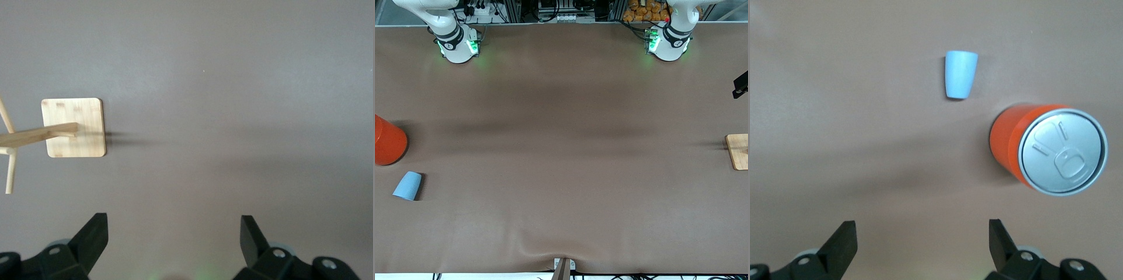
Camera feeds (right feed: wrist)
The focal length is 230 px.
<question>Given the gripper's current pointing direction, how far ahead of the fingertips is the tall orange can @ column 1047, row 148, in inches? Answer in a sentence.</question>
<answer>The axial distance from the jaws to the tall orange can @ column 1047, row 148 is 9.8 inches.</answer>
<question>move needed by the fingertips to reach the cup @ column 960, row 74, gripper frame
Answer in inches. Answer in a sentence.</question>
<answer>Your fingertips get to the cup @ column 960, row 74 if you move the hand 2.7 inches to the right, 6.9 inches up and 15.9 inches forward.</answer>
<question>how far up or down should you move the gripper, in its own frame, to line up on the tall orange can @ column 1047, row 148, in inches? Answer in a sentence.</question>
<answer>In the gripper's frame, the tall orange can @ column 1047, row 148 sits relative to its pointing line, up or down, at 0.6 inches up.</answer>
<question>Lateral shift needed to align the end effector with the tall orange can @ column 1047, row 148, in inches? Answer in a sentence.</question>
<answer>The left/right gap between the gripper fingers and the tall orange can @ column 1047, row 148 measures 8.4 inches to the right.</answer>
